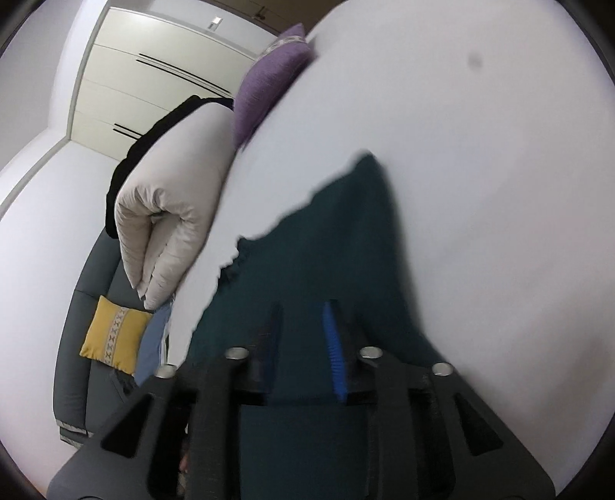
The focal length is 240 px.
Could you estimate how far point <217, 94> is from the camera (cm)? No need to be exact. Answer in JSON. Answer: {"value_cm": 171}
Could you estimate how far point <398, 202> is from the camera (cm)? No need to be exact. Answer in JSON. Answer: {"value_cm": 15}
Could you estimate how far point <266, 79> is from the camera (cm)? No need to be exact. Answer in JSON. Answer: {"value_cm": 53}
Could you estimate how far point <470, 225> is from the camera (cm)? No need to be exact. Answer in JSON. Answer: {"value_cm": 10}
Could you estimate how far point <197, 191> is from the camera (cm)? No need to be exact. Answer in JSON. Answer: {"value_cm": 64}
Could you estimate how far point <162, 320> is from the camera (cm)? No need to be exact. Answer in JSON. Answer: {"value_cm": 95}
